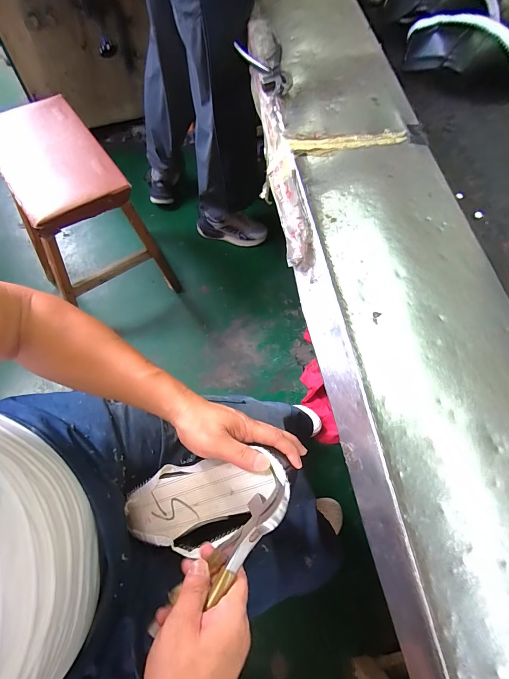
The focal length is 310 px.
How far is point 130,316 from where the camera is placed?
3.442 feet

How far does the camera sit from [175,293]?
3.676 feet

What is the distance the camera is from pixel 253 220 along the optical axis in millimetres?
1140

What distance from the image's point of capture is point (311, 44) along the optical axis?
0.601m

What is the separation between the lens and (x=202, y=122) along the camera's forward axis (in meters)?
0.819

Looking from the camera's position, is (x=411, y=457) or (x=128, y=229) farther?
(x=128, y=229)

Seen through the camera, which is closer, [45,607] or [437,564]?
[45,607]

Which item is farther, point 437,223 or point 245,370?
point 245,370

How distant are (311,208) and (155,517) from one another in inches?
18.41

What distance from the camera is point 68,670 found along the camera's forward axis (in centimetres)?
28.0

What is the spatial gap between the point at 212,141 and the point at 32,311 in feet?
2.306

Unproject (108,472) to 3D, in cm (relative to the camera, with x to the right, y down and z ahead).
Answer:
(-19.7, 17.9, 39.2)

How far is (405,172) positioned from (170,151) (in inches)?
33.81

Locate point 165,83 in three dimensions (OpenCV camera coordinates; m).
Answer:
(-0.255, -0.708, 0.911)

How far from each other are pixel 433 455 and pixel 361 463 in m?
0.074

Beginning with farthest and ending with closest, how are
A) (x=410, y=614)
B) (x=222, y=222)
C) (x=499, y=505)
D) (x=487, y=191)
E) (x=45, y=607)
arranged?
(x=222, y=222), (x=487, y=191), (x=499, y=505), (x=410, y=614), (x=45, y=607)

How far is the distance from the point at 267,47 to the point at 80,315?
1.905ft

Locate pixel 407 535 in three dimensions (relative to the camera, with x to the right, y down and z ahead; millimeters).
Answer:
(143, 188, 295)

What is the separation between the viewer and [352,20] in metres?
0.619

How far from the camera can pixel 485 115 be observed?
0.621 meters

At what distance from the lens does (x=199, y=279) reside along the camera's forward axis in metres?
1.159

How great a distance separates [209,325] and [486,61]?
0.857 metres

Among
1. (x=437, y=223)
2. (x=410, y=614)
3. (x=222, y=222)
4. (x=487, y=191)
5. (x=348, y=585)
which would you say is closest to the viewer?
(x=410, y=614)
